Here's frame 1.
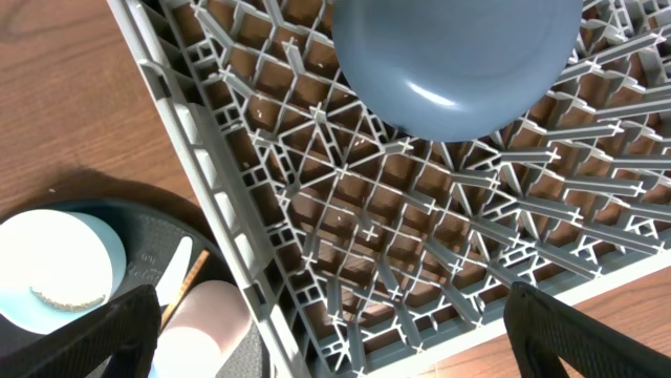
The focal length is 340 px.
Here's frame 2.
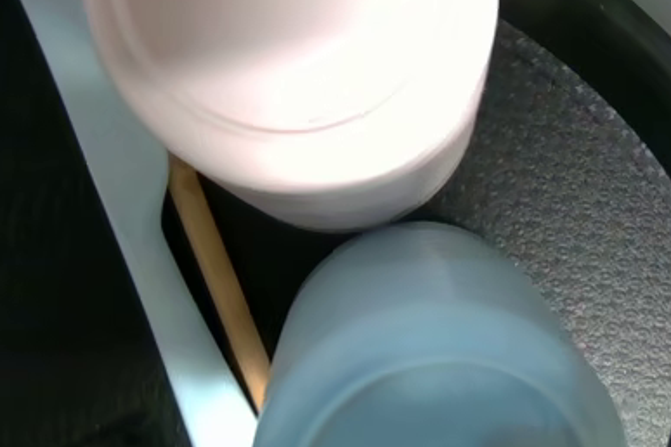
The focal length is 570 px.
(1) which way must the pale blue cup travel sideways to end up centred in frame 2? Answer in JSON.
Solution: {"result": "left"}
